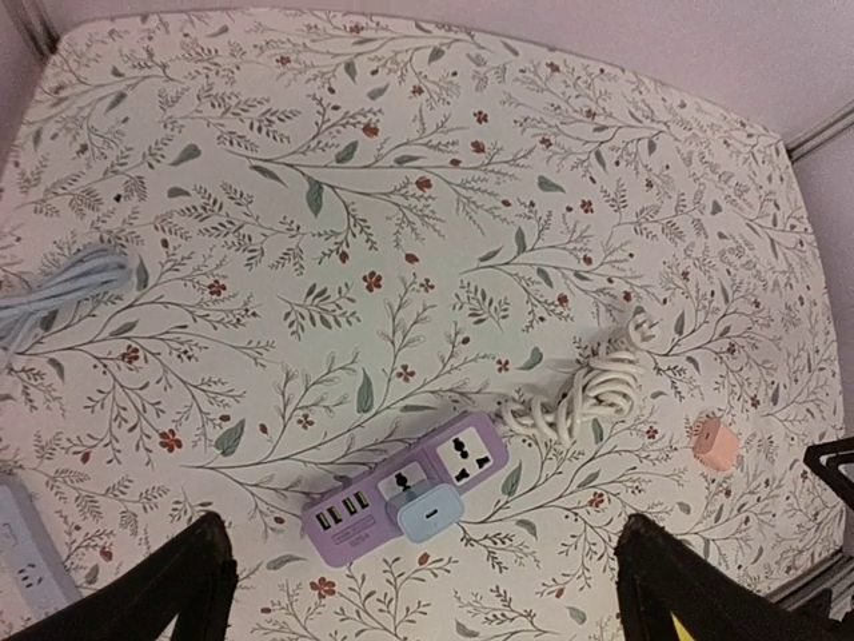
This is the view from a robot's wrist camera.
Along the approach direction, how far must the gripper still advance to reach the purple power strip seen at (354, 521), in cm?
Close to 14.4 centimetres.

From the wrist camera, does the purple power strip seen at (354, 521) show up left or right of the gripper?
For the purple power strip seen at (354, 521), it's left.

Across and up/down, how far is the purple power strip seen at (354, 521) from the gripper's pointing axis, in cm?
The alignment correction needed for the purple power strip seen at (354, 521) in the gripper's own frame is 4.9 centimetres to the left and 16.9 centimetres down.

